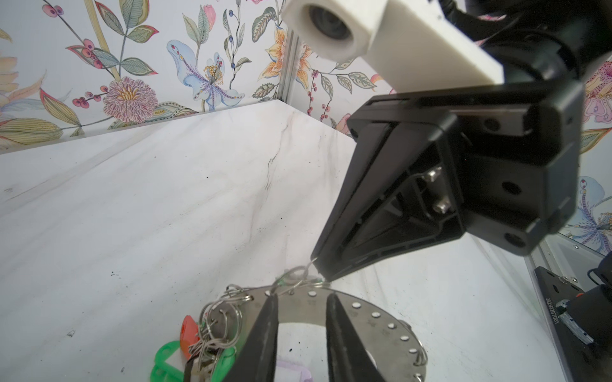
From the lens, the surface at (418, 226) is about 12 centimeters away.
The surface at (370, 117) and the surface at (226, 91) are 56 centimeters apart.
The surface at (370, 117) sits 12 centimeters from the camera.
Between the surface at (412, 23) and the surface at (84, 108), the object deeper in the scene is the surface at (84, 108).
The scene depth at the surface at (391, 112) is 11 centimeters.
The photo places the surface at (226, 91) at a depth of 58 centimeters.
